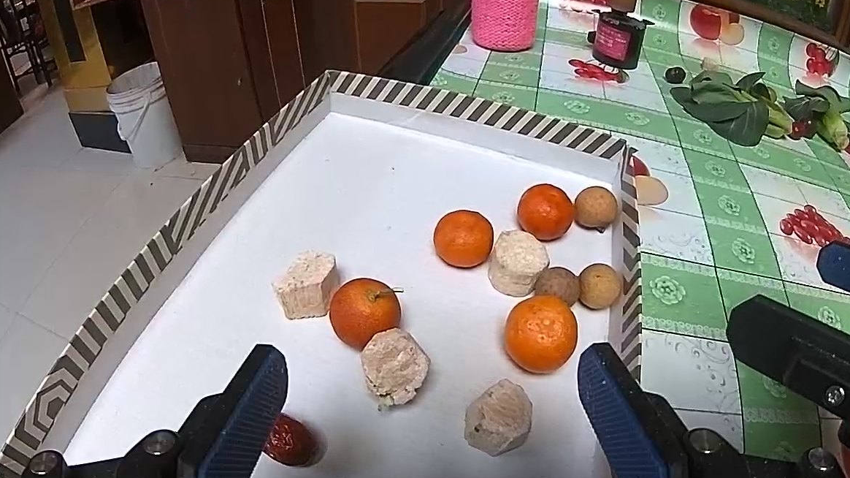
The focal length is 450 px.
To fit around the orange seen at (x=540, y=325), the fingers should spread 0.03 m.
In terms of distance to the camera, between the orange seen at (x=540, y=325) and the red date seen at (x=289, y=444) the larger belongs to the orange.
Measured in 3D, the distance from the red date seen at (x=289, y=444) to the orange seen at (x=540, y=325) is 0.11 m.
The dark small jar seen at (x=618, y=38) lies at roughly 0.45 m from the camera.
